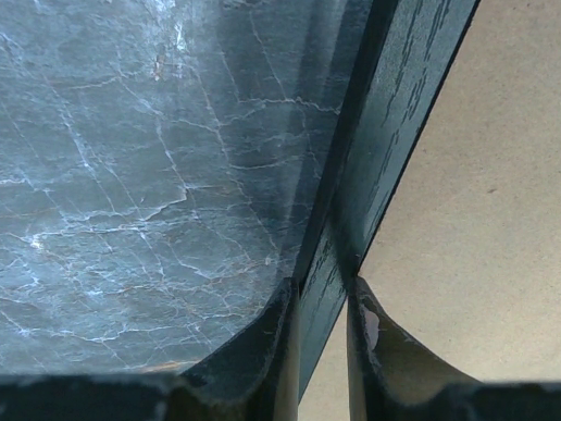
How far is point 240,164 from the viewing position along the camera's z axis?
0.130 m

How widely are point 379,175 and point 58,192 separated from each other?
0.088 metres

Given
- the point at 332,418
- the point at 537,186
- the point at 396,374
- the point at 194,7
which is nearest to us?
the point at 396,374

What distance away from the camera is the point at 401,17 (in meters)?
0.092

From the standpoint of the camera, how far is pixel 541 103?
104mm

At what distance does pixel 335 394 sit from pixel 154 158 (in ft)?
0.478

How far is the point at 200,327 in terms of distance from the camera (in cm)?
18.7

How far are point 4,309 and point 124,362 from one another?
5.3 centimetres

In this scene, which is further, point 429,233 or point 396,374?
point 429,233

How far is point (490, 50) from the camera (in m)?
0.095

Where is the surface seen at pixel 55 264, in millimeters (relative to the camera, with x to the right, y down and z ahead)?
(-72, 18, 159)

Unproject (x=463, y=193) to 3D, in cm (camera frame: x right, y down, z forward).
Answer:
(5.0, -0.5, 12.4)

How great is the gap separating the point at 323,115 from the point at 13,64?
2.76 inches

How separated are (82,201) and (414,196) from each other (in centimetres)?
9.3

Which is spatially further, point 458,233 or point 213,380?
point 458,233

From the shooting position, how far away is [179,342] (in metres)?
0.195

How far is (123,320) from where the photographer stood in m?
0.183

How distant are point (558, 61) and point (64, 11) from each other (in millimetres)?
104

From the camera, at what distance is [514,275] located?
15.0 cm

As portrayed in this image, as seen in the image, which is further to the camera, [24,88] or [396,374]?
[24,88]

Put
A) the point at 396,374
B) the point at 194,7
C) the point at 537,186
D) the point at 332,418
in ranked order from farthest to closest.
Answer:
the point at 332,418, the point at 537,186, the point at 194,7, the point at 396,374

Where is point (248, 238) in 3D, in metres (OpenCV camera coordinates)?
(-0.010, 0.009, 0.151)

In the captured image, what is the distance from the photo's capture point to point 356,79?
108 millimetres
